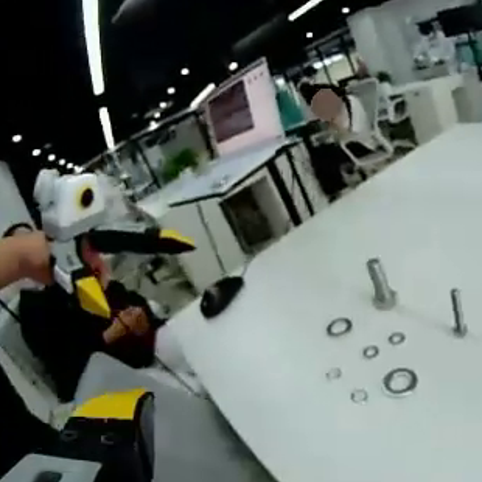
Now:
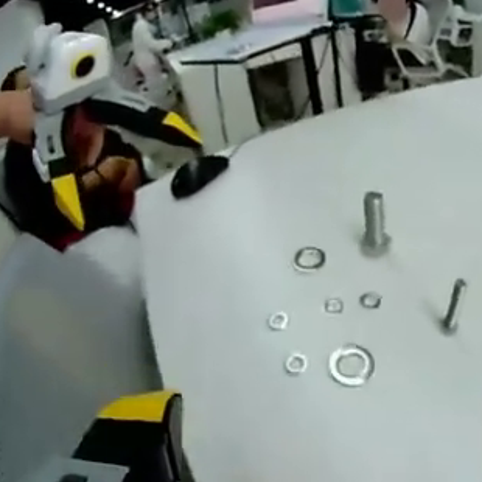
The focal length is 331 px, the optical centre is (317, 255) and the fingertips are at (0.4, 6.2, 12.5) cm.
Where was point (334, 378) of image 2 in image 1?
[390, 395]
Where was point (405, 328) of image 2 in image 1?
[429, 346]
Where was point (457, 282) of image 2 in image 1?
[453, 291]
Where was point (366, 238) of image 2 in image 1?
[377, 296]
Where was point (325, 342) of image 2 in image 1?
[374, 375]
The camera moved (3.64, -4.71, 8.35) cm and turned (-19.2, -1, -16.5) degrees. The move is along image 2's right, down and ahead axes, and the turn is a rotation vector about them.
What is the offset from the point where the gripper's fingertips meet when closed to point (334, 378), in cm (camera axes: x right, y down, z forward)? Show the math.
Match in image 1: (390, 395)
Lens distortion: too large to triangulate
Estimated depth ≈ 24.4 cm
Right of the camera ≈ 1.3 cm
Down from the camera ≈ 9.6 cm
Offset = (right, down, depth) - fingertips = (1.3, 9.6, 24.4) - (0.4, 6.2, 12.5) = (0.9, 3.4, 11.9) cm
Is that point where the fingertips would close? no
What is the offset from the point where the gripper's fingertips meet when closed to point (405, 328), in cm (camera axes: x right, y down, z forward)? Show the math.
Match in image 1: (429, 346)
Lens distortion: too large to triangulate
Estimated depth ≈ 26.6 cm
Right of the camera ≈ 7.3 cm
Down from the camera ≈ 6.2 cm
Offset = (right, down, depth) - fingertips = (7.3, 6.2, 26.6) - (0.4, 6.2, 12.5) = (6.9, 0.0, 14.1) cm
Is that point where the fingertips would close? no
